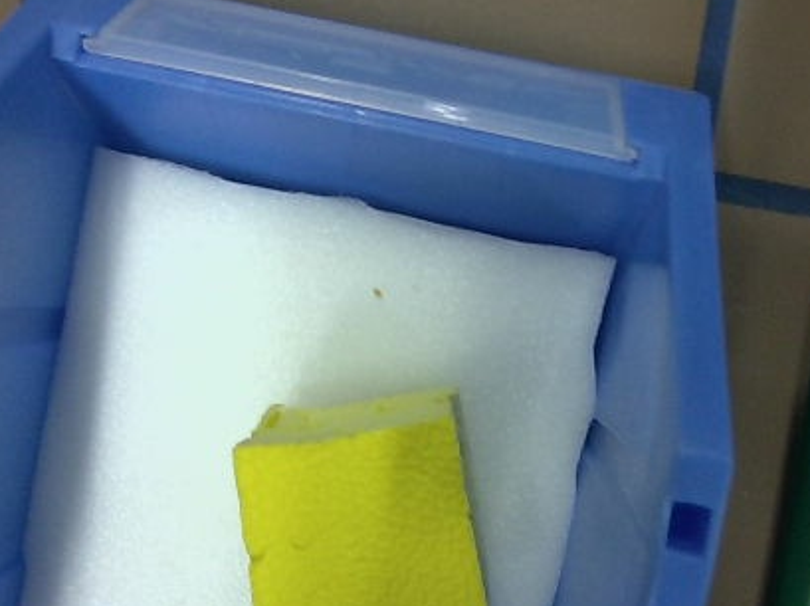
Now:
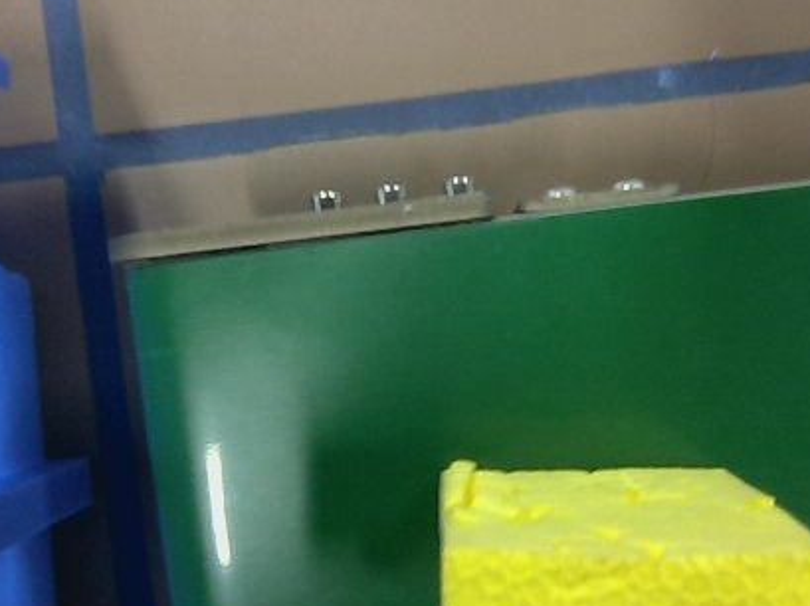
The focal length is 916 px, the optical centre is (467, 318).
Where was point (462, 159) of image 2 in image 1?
out of view
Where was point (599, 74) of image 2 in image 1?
out of view
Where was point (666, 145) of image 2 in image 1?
out of view
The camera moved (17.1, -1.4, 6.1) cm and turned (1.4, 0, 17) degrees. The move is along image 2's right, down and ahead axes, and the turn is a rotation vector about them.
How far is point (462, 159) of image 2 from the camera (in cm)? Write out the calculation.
Same point in image 1: out of view, so can't triangulate
Depth ≈ 25.4 cm
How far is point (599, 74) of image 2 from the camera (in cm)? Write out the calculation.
Same point in image 1: out of view, so can't triangulate
Depth ≈ 25.2 cm
